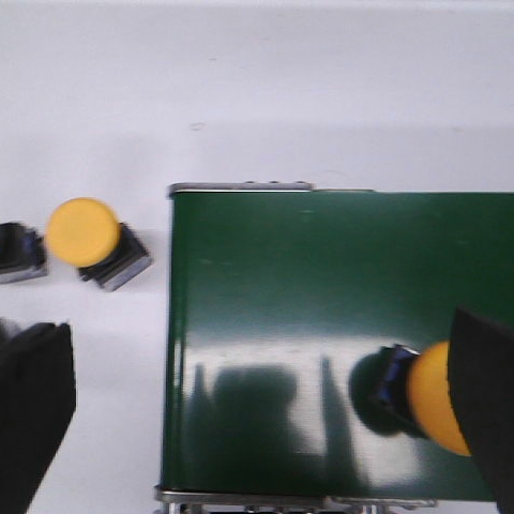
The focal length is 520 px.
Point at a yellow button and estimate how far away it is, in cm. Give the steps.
Location: (81, 235)
Opposite edges: (57, 256), (107, 206)
Apparent span = sqrt((107 - 57)**2 + (256 - 206)**2) = 71 px
True span ~ 3.6 cm
Distance from the camera = focal length * true span / apparent span = 520 * 3.6 / 71 = 26.4 cm
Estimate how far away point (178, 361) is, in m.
0.26
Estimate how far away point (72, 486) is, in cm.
31.2
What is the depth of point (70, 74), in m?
0.39
